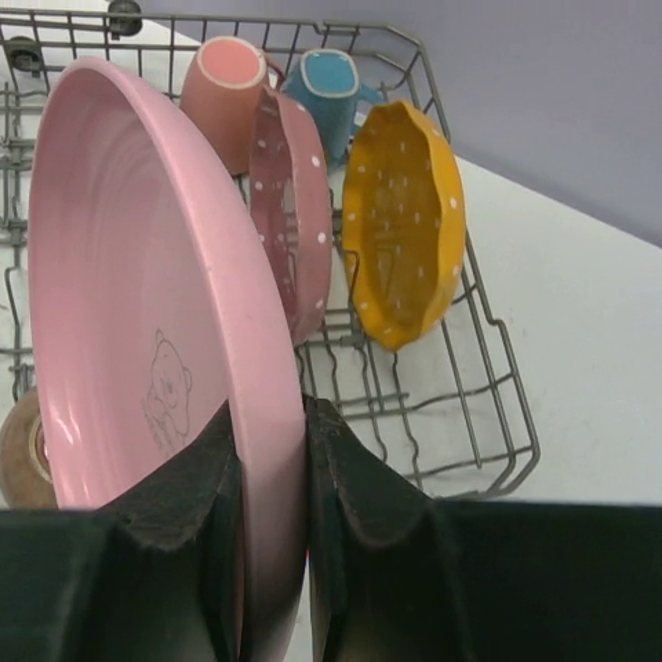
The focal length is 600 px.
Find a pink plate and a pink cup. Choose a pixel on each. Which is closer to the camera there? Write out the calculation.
Pink plate: at (304, 244), depth ~ 37.3 cm
Pink cup: at (226, 79), depth ~ 48.2 cm
Compare the depths: 37.3 < 48.2
Answer: pink plate
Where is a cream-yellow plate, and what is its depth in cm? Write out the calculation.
Position in the image: (402, 186)
Edges: (404, 102), (404, 344)
Span in the image = 344 - 102 = 242 px
Actual span ~ 17.9 cm
Distance = focal length * actual span / span in the image = 600 * 17.9 / 242 = 44.4 cm
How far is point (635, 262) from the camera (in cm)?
65.3
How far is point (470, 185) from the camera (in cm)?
64.7
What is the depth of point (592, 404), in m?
0.577
